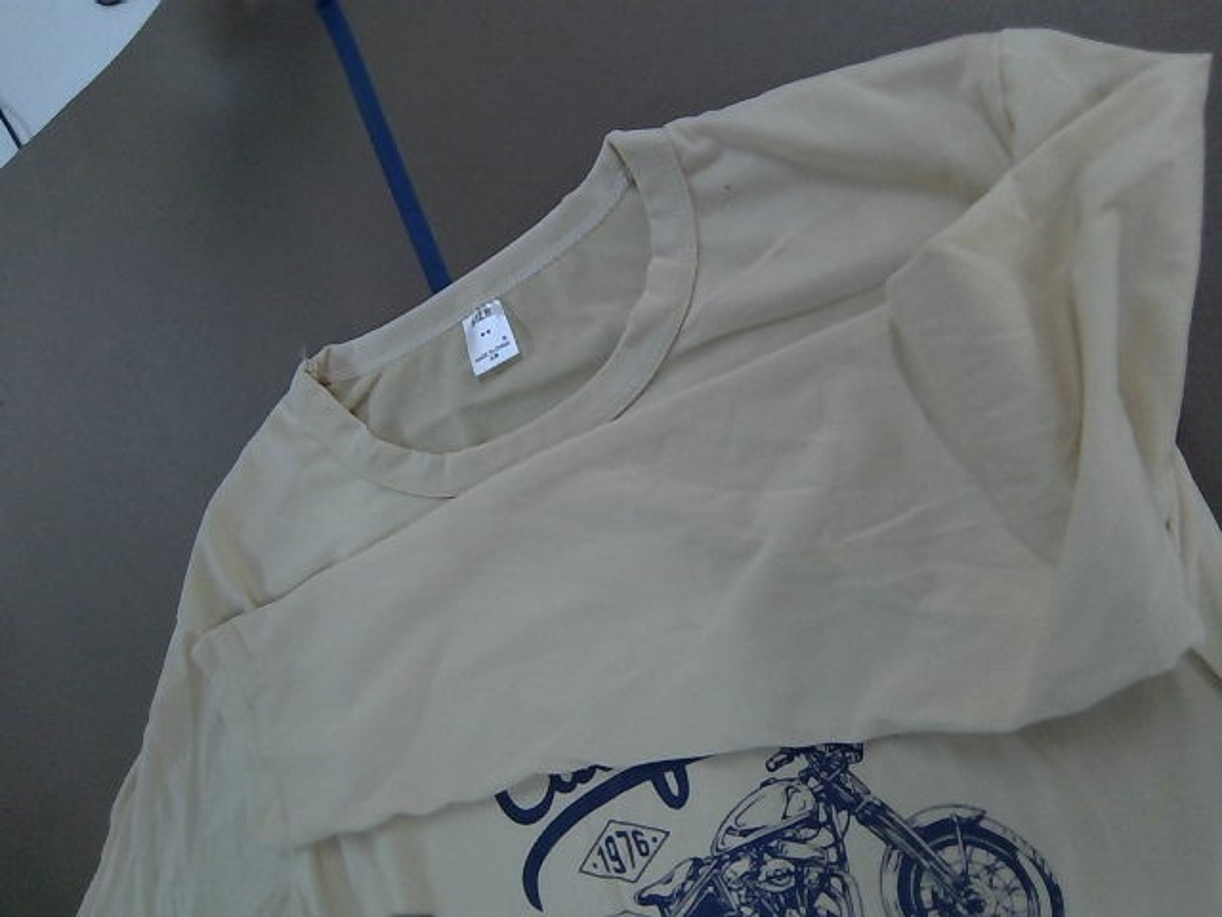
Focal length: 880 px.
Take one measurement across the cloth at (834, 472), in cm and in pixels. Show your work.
Actual size ≈ 36.2 cm
Edges: (231, 472), (1188, 472)
Apparent size = 1188 - 231 = 957 px
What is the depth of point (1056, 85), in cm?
26.2
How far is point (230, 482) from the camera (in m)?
0.394
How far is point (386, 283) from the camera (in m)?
0.371
